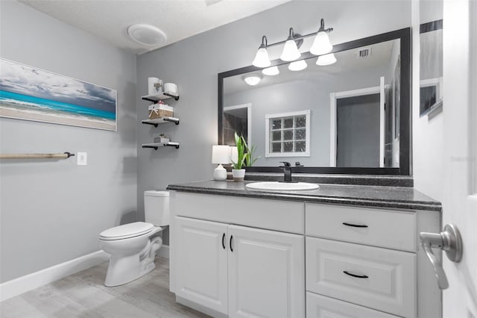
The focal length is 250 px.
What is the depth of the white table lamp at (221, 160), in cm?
211.9
